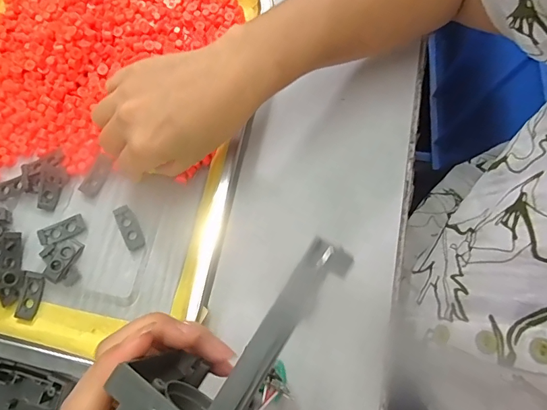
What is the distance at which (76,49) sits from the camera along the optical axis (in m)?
0.311

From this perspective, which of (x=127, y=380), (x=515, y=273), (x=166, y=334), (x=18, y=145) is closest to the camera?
(x=127, y=380)

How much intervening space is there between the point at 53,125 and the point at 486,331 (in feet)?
1.114

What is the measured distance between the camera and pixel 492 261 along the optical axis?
25.6 centimetres

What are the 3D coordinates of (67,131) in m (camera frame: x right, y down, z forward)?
(-0.166, -0.059, 0.306)

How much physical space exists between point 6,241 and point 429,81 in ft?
2.580

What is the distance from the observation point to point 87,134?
308 millimetres

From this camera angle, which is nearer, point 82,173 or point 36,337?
point 36,337

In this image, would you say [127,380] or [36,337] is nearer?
[127,380]

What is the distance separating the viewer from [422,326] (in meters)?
0.288

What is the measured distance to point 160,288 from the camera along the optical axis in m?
0.294

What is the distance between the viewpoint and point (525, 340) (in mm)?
230

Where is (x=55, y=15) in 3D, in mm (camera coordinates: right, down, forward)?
(-191, -165, 331)

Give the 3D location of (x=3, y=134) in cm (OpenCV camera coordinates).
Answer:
(-22.2, -5.8, 30.8)

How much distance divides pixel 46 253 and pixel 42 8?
222 mm

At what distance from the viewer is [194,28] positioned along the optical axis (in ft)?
1.116

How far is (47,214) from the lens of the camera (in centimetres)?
30.0

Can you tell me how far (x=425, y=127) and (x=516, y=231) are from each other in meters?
0.591

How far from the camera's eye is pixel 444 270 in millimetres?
291

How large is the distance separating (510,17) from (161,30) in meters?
0.258

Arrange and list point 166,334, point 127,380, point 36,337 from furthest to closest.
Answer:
point 36,337, point 166,334, point 127,380

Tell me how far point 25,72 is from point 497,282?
378 mm
